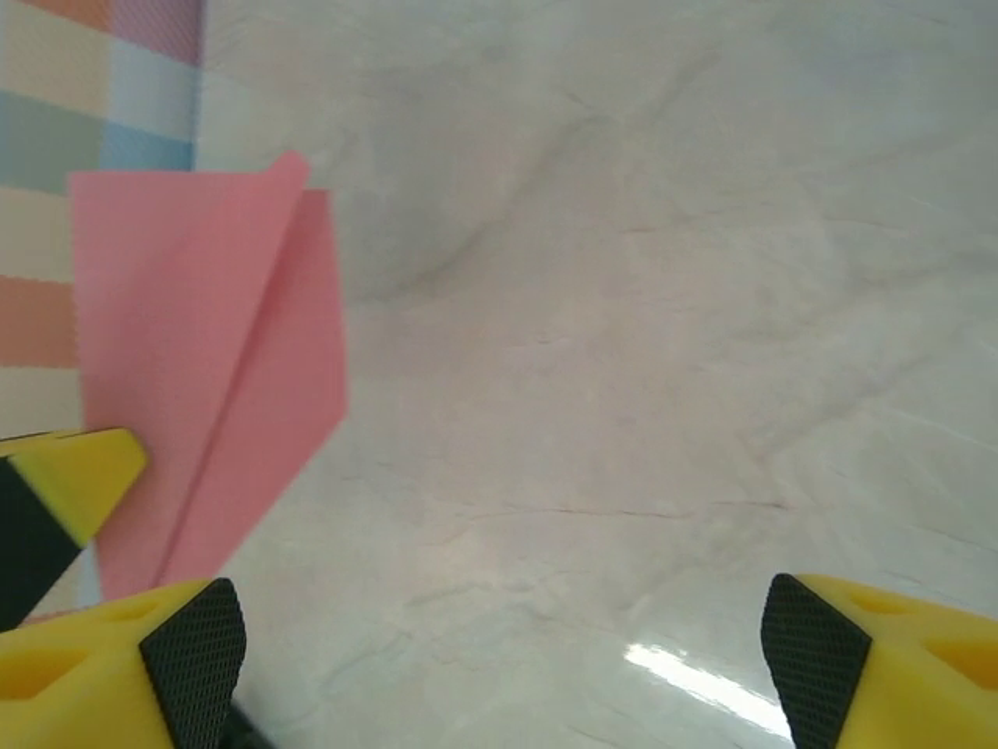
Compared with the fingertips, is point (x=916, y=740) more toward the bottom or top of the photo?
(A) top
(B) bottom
(B) bottom
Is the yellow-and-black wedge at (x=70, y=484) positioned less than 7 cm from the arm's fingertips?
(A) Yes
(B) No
(B) No
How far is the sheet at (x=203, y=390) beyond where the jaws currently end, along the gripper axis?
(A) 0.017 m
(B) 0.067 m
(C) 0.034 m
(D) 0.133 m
(D) 0.133 m
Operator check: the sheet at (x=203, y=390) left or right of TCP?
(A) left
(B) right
(A) left
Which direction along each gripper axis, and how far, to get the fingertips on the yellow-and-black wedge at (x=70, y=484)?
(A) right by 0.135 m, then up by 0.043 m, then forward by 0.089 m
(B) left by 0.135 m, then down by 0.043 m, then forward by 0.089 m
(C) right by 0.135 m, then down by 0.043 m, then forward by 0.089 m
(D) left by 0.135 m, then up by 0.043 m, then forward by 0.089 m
(B) left by 0.135 m, then down by 0.043 m, then forward by 0.089 m
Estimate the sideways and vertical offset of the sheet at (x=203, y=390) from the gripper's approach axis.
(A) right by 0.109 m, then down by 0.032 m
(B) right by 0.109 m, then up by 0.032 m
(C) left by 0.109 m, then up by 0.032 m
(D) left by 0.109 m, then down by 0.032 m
(D) left by 0.109 m, then down by 0.032 m
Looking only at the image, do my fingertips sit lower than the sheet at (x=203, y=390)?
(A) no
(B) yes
(B) yes
